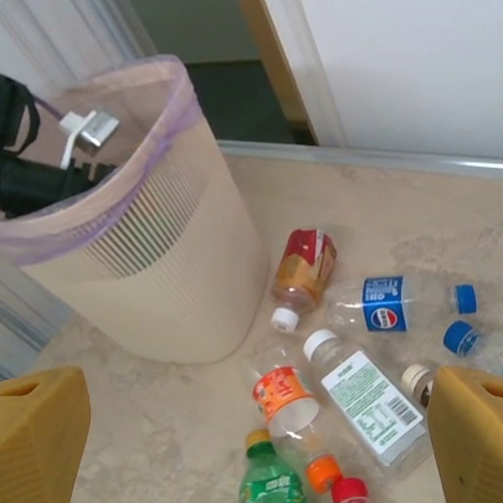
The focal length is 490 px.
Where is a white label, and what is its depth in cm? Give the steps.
Pixel: (375, 407)
Edges: (340, 365), (402, 438)
Apparent size = sqrt((402 - 340)**2 + (438 - 365)**2) = 96 px
Physical size ~ 9.0 cm
Distance from the camera = focal length * physical size / apparent size = 490 * 9.0 / 96 = 45.9 cm
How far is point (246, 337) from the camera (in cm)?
61.8
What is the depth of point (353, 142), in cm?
89.5
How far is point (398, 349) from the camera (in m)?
0.532
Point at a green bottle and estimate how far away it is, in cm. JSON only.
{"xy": [271, 489], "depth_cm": 42.9}
